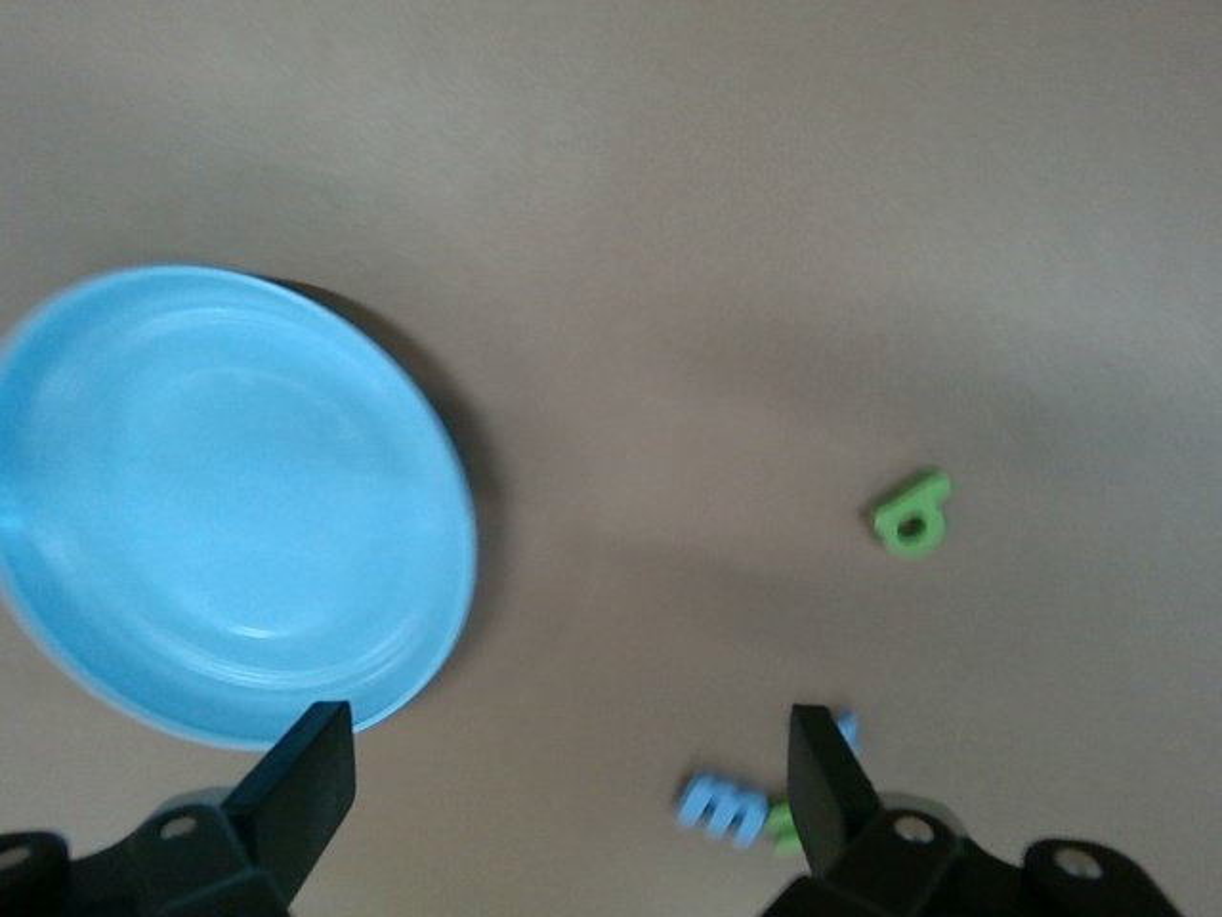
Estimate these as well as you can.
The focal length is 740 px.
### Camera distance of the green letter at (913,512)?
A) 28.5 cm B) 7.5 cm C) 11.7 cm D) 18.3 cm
A) 28.5 cm

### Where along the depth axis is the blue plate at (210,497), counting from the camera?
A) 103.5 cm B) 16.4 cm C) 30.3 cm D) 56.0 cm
C) 30.3 cm

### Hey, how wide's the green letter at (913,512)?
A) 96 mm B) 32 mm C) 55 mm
B) 32 mm

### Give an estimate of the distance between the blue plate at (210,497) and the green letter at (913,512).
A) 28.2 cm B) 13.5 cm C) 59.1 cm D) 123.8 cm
A) 28.2 cm

